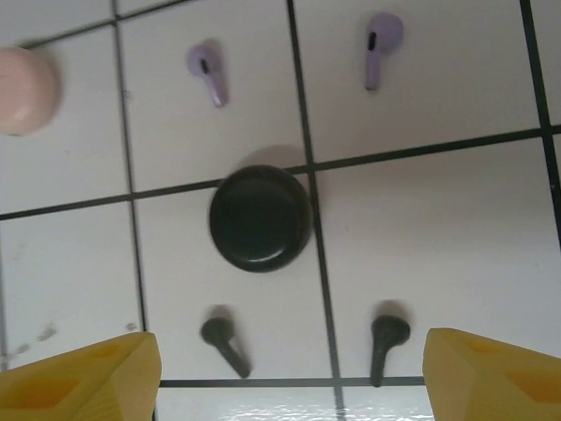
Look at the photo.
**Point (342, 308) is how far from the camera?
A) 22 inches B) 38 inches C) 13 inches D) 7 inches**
D) 7 inches

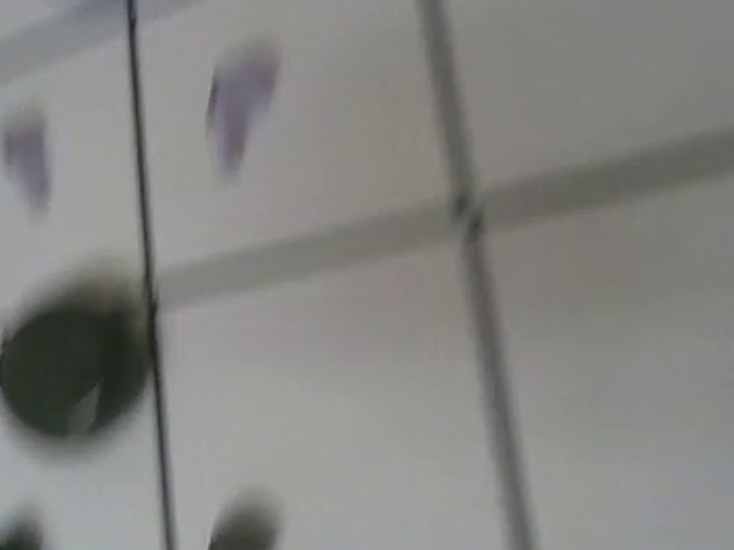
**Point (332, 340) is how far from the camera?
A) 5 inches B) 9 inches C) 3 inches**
B) 9 inches

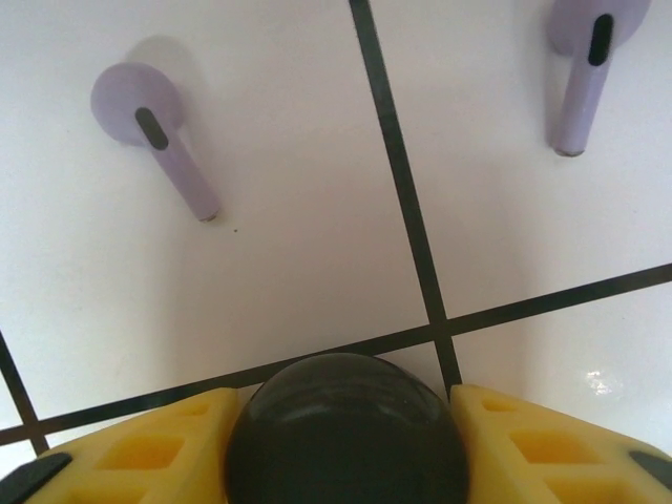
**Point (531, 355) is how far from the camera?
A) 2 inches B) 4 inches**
B) 4 inches

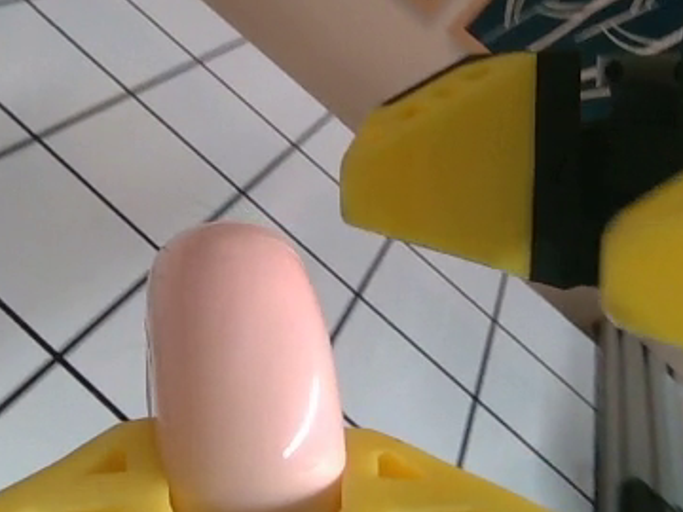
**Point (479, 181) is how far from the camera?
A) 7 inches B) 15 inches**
A) 7 inches

